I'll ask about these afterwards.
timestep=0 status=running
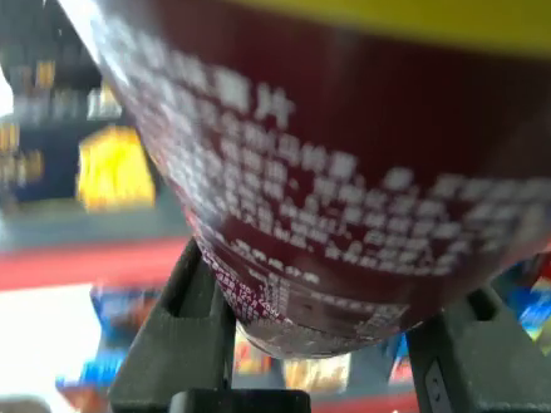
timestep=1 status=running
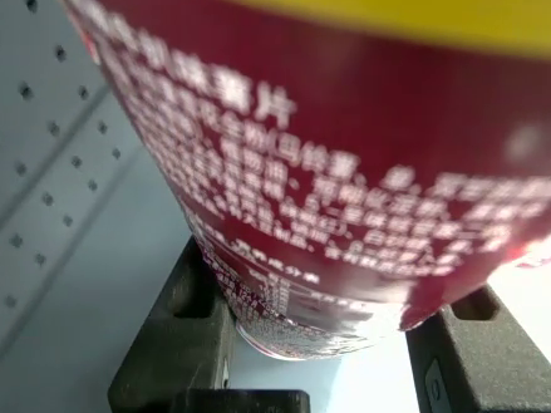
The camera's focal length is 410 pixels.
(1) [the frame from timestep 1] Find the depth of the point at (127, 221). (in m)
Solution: 0.228 m
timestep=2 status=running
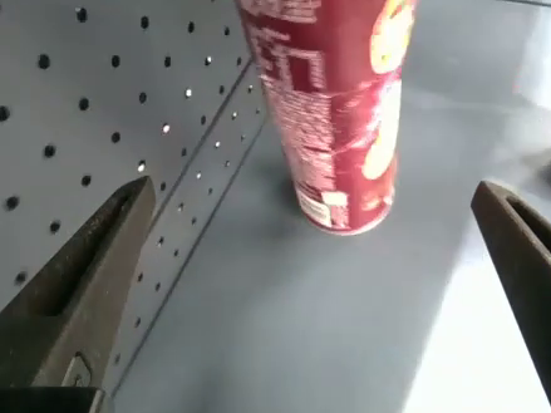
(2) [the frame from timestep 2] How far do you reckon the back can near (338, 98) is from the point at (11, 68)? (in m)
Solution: 0.113 m
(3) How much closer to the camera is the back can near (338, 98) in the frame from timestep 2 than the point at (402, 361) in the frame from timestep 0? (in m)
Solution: 0.494 m
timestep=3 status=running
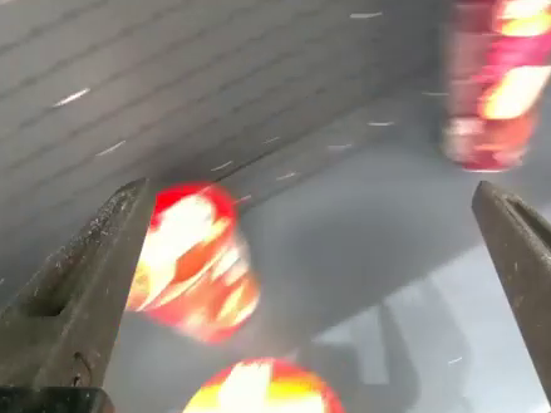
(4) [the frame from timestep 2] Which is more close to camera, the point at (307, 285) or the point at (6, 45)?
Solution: The point at (6, 45)
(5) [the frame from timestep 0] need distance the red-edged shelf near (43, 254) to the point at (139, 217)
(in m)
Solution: 0.090 m
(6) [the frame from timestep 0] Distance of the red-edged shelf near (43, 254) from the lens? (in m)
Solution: 0.372 m
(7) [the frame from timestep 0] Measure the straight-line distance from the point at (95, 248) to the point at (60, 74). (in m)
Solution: 0.201 m
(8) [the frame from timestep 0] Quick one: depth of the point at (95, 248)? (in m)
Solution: 0.375 m
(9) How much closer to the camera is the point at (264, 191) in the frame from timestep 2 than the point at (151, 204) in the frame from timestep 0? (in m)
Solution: 0.127 m
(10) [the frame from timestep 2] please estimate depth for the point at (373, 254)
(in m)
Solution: 0.252 m
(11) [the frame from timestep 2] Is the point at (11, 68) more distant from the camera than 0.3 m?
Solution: Nope
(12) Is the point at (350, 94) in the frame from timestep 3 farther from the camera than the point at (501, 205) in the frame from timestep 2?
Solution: Yep
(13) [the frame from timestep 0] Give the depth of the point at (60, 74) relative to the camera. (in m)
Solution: 0.440 m
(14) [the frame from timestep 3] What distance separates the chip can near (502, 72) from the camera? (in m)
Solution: 0.305 m
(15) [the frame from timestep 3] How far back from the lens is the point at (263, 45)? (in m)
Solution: 0.341 m
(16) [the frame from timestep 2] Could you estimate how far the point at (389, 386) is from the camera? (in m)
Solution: 0.218 m
